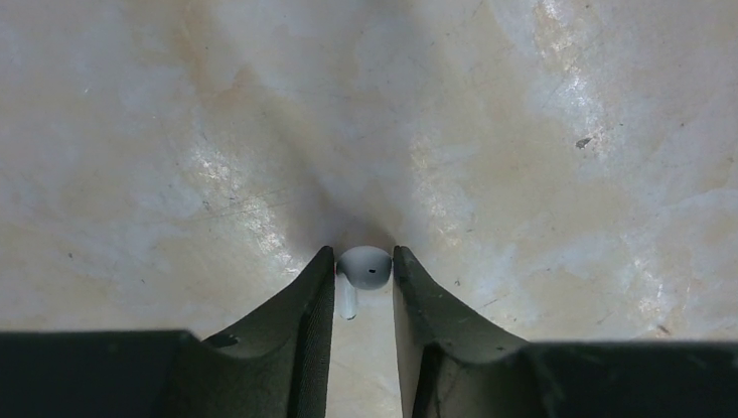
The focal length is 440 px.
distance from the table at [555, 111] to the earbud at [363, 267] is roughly 0.080 metres
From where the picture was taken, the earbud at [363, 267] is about 0.151 metres away.
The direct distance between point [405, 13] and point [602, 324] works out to 0.140 metres.
